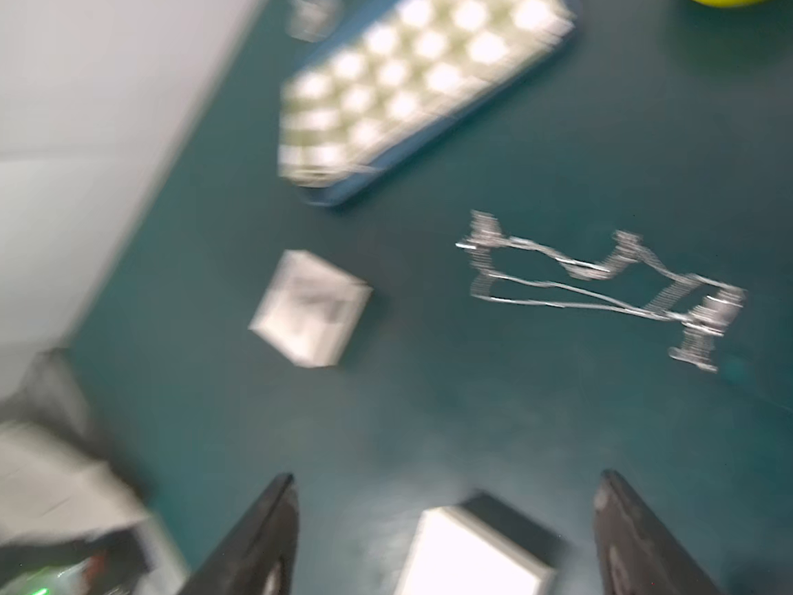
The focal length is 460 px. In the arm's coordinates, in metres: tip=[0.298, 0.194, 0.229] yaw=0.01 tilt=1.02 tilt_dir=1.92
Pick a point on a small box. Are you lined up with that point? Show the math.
Small box: at (310, 306)
Where the gripper would land if lowered straight down: (621, 496)
Gap right in the image ≈ -0.224 m
Gap up in the image ≈ 0.131 m
Image right, in the arm's axes = (cos(yaw), sin(yaw)) = (cos(0.01), sin(0.01)) = (1.000, 0.010)
Image up, in the arm's axes = (-sin(yaw), cos(yaw)) = (-0.010, 1.000)
Move = gap right * image right + gap up * image up = -0.224 * (1.000, 0.010) + 0.131 * (-0.010, 1.000) = (-0.225, 0.129) m
New position = tip + move = (0.298, 0.194) + (-0.225, 0.129) = (0.073, 0.323) m
Length of the move = sqrt((-0.225)^2 + 0.129^2) = 0.259 m
Lined up (within 0.02 m)? 0.259 >= 0.02, so no
